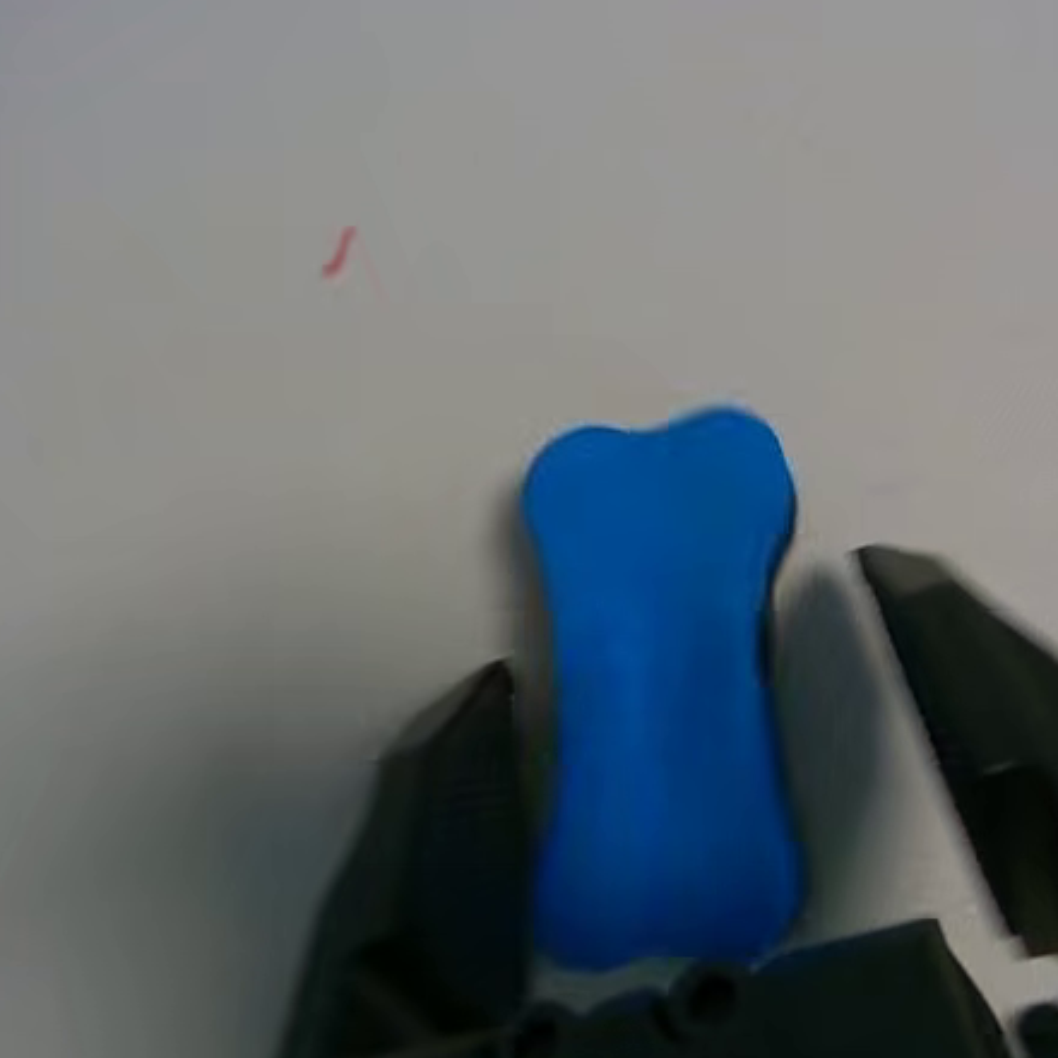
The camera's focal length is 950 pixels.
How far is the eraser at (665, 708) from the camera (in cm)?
12.9
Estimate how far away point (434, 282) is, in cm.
17.0
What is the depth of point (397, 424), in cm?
16.6
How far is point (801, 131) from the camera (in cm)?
16.9
